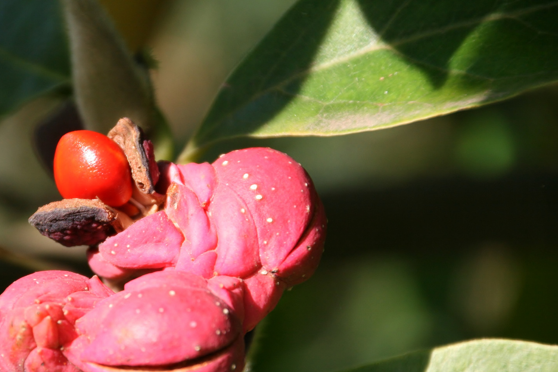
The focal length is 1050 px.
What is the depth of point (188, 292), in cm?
12.2
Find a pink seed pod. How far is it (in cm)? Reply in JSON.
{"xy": [230, 229], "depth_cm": 13.0}
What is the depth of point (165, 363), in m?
0.120
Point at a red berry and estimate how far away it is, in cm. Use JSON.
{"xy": [92, 168], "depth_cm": 13.3}
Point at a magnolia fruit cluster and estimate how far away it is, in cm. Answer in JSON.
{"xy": [164, 276], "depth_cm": 12.5}
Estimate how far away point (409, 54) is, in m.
0.159
